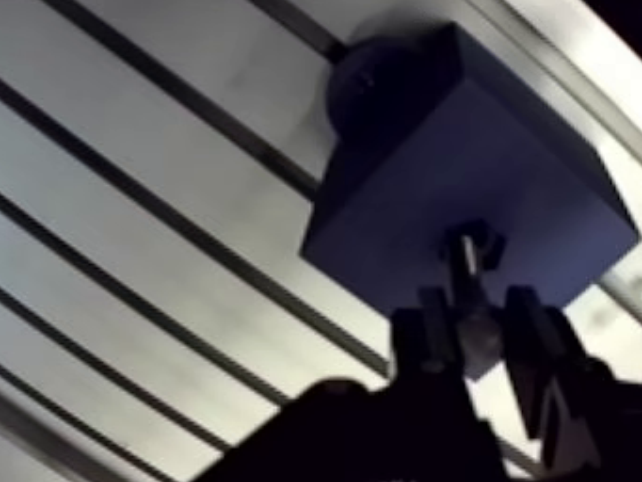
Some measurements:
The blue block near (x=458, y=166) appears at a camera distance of 198 millimetres.
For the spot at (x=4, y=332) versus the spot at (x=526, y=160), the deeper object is the spot at (x=4, y=332).
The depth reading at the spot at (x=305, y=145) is 277 millimetres.
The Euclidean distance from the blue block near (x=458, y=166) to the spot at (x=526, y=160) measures 19 millimetres.
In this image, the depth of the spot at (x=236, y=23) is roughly 257 millimetres.
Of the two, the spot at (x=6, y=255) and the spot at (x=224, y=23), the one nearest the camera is the spot at (x=224, y=23).
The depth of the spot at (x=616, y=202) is 209 millimetres.
